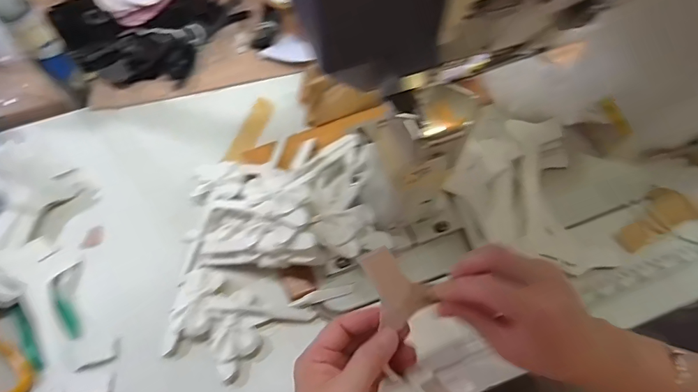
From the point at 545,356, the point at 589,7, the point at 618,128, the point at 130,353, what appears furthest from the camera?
the point at 618,128

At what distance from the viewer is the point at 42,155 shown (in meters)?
0.530

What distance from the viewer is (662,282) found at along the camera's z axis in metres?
0.438

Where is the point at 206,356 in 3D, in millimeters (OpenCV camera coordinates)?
(-140, 157, 424)

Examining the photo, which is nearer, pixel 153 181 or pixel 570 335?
pixel 570 335

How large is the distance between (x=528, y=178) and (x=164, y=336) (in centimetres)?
42.5

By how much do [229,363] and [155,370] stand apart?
76 mm

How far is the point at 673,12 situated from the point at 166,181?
0.594 metres

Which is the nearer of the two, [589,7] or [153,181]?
[589,7]

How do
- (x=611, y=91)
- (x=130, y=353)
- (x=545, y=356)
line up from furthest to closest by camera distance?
1. (x=611, y=91)
2. (x=130, y=353)
3. (x=545, y=356)

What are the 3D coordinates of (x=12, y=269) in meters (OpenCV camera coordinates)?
(-0.347, 0.076, 0.448)

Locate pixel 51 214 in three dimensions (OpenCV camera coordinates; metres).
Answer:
(-0.347, 0.022, 0.505)

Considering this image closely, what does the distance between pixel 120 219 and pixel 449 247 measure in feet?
1.281

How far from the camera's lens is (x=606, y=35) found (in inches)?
19.86

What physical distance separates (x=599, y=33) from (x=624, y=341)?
369 mm

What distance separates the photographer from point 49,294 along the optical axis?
1.470ft

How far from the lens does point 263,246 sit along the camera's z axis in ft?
1.411

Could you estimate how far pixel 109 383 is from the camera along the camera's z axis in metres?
0.412

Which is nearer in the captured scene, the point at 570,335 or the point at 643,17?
the point at 570,335

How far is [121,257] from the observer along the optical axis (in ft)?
1.629

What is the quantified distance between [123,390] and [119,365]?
2.5 centimetres

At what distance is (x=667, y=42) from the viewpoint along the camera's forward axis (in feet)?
1.481

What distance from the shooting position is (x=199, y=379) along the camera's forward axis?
1.358ft
